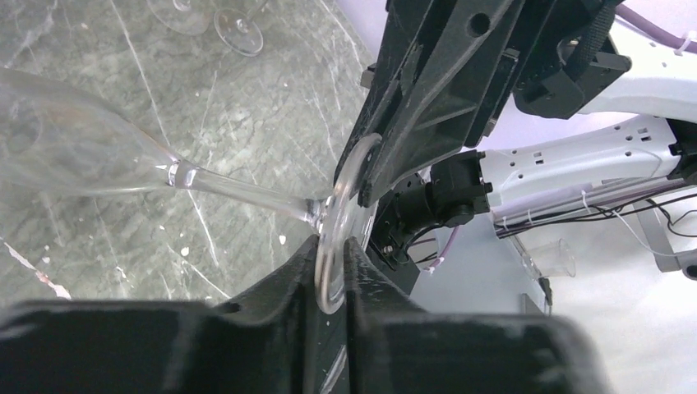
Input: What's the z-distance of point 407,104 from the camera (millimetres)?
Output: 137 millimetres
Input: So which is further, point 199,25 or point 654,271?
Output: point 654,271
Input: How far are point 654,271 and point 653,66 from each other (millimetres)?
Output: 884 millimetres
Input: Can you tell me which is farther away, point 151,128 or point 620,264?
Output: point 620,264
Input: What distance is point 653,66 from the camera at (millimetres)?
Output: 261 millimetres
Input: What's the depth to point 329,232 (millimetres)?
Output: 132 millimetres
